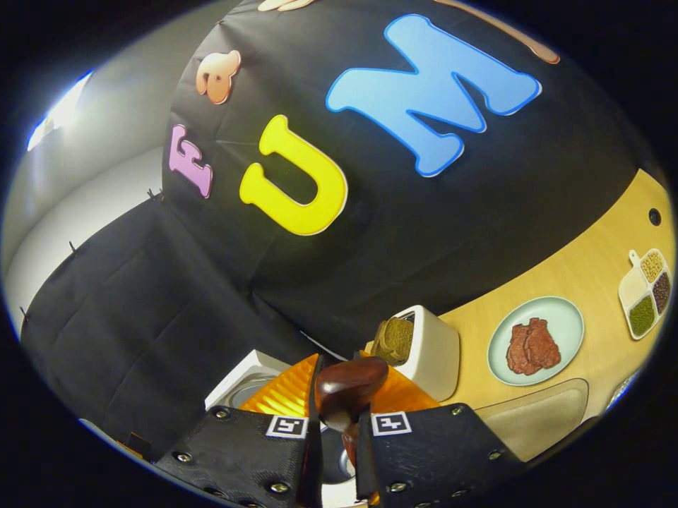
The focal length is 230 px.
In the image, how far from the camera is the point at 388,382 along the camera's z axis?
9.7cm

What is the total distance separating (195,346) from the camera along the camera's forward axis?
0.877m

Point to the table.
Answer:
[597, 282]

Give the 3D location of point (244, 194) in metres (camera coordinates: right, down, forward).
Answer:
(-0.270, -0.195, 0.588)

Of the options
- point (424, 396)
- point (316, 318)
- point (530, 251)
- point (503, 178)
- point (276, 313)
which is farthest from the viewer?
point (276, 313)

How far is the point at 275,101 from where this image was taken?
15.14 inches

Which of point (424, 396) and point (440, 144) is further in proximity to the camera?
point (440, 144)

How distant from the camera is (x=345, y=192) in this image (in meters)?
0.470

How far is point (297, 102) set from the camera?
370mm

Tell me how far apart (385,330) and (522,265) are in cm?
35.9

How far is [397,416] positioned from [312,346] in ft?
3.118

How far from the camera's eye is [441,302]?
21.76 inches

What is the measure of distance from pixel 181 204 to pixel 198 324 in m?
0.634

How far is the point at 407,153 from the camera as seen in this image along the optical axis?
0.361 meters

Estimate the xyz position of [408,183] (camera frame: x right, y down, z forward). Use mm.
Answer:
(133, -154, 399)

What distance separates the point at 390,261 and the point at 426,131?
1.118 feet

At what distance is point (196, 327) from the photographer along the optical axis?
2.877 feet

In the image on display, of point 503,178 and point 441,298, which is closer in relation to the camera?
point 503,178
